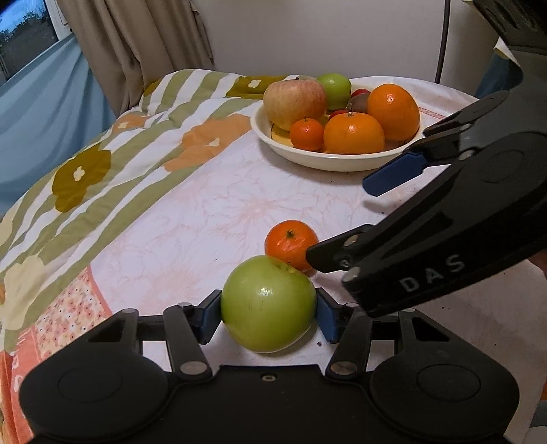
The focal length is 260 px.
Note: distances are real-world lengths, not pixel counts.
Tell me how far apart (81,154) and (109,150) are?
0.515 ft

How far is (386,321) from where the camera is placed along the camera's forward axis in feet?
0.299

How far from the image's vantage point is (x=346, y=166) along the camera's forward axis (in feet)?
0.688

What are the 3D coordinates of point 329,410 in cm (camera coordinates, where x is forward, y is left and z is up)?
(4.6, -1.3, -3.9)

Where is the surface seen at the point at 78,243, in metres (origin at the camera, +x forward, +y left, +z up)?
(0.510, 0.476, -0.014)

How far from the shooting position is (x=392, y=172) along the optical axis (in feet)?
0.522

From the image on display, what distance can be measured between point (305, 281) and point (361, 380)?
0.076 metres

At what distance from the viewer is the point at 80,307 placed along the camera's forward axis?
190mm

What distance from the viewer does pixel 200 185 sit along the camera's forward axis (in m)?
0.258

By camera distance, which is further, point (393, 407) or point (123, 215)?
point (123, 215)

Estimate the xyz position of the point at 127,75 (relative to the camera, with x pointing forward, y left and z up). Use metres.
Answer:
(0.821, 0.616, 0.705)

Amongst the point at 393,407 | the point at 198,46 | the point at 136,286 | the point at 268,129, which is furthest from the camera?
the point at 198,46

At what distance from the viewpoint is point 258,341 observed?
0.119 metres

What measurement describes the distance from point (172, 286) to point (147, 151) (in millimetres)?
598

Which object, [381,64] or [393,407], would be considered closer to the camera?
[393,407]

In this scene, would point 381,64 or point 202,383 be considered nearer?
point 202,383

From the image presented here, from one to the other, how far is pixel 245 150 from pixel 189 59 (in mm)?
1296

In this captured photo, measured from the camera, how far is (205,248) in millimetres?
208

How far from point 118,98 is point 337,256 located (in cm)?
129.5

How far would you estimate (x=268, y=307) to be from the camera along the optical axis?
117 mm

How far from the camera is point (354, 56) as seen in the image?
77.6cm

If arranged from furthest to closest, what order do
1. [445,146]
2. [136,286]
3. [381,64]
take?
1. [381,64]
2. [136,286]
3. [445,146]

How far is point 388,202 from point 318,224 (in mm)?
69
